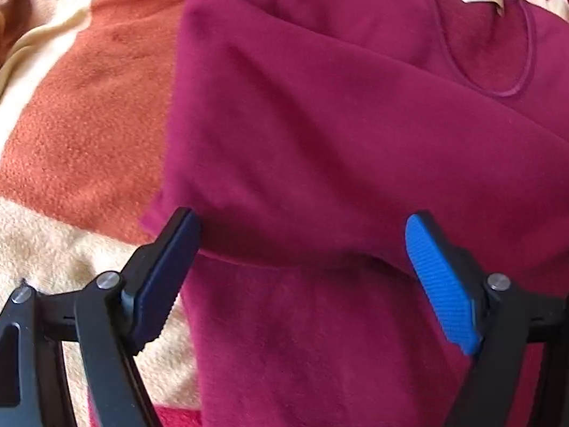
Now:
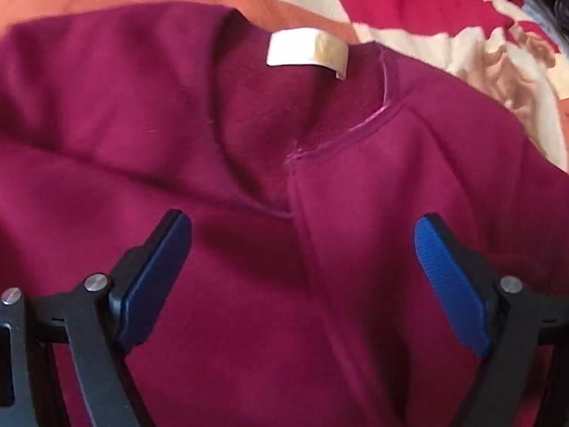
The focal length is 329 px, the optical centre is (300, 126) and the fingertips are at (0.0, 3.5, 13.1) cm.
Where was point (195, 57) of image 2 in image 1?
out of view
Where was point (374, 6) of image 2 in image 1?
out of view
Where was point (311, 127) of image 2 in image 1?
[490, 43]
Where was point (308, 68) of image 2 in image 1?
[488, 4]
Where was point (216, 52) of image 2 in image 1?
out of view
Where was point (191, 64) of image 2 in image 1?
out of view
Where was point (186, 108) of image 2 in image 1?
[429, 20]
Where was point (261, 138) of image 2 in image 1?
[468, 46]
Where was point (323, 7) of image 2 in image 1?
out of view
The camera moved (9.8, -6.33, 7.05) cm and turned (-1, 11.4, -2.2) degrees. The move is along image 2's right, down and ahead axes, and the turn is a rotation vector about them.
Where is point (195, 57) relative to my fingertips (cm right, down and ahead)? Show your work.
Same point in image 1: out of view, so can't triangulate
Depth ≈ 14.7 cm
Right of the camera ≈ -5.0 cm
Down from the camera ≈ -3.3 cm
From the fingertips = (right, down, depth) − fingertips = (-5.0, -3.3, 14.7) − (0.0, 3.5, 13.1) = (-5.0, -6.8, 1.6) cm
Between the fingers? no
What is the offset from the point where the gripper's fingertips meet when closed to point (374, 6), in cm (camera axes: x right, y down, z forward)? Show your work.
Same point in image 1: out of view, so can't triangulate
Depth ≈ 25.1 cm
Right of the camera ≈ 6.0 cm
Down from the camera ≈ -9.8 cm
From the fingertips = (right, down, depth) − fingertips = (6.0, -9.8, 25.1) − (0.0, 3.5, 13.1) = (6.0, -13.3, 12.0) cm
Between the fingers? no
